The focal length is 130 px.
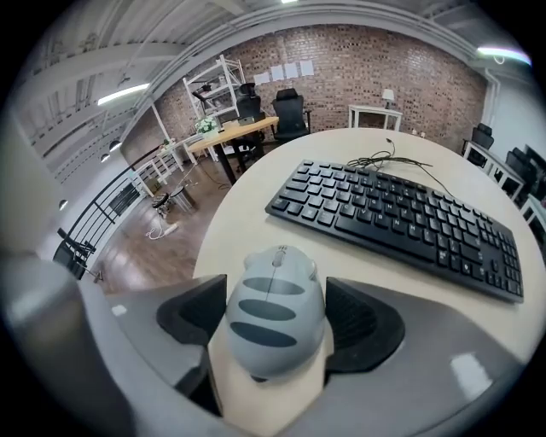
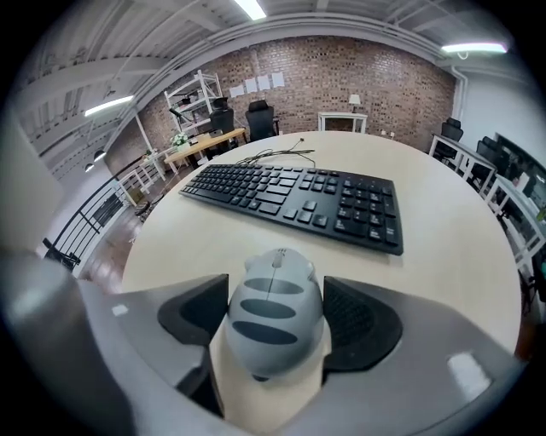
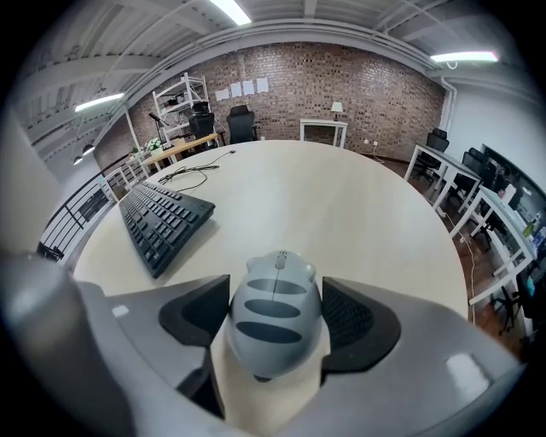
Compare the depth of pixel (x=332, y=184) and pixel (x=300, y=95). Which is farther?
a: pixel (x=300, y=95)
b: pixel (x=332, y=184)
a

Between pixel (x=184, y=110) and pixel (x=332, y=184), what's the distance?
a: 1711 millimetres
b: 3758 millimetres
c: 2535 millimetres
b

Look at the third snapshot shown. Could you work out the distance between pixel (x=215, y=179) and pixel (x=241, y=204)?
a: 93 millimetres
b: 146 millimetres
b

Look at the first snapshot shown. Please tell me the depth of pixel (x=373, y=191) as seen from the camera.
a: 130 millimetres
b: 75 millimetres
a

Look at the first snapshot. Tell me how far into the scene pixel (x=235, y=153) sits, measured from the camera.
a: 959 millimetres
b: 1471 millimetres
b

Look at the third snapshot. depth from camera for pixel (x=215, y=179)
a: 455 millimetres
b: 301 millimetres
b

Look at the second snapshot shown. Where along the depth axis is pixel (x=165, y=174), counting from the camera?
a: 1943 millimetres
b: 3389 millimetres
b

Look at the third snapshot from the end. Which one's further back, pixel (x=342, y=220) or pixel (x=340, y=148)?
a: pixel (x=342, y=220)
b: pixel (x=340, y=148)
b

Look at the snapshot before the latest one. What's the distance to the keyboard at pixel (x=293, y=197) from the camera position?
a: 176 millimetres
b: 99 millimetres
a

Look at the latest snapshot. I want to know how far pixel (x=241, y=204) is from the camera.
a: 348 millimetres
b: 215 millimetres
b

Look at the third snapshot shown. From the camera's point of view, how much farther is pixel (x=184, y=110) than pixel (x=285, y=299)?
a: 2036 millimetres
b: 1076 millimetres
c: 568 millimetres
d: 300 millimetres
a

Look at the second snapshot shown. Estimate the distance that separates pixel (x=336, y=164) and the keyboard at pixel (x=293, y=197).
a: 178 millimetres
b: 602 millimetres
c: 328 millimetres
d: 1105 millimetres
a

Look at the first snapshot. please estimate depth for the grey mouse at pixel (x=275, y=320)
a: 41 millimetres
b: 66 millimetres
b

